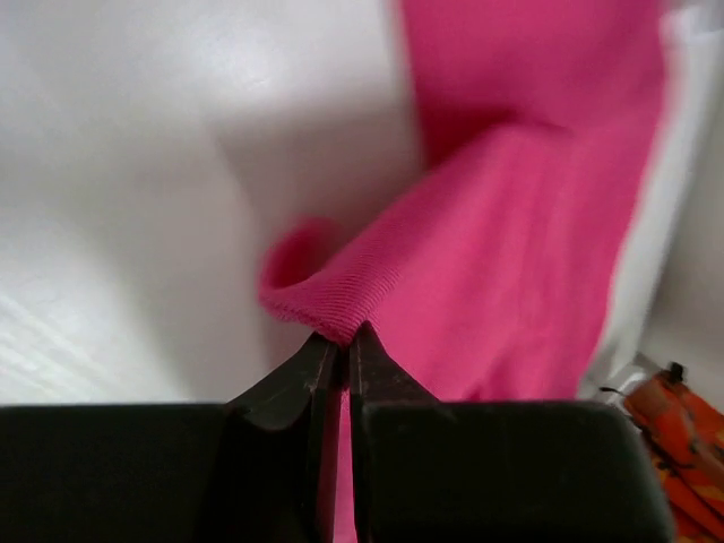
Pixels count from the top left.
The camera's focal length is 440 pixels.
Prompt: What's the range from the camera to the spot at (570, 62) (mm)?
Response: 273mm

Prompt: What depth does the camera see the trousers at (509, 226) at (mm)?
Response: 296mm

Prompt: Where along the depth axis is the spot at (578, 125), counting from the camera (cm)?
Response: 30.8cm

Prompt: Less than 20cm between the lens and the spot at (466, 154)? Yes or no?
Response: No

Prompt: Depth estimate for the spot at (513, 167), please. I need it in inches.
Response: 10.7in

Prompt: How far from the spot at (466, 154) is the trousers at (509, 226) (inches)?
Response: 2.9in

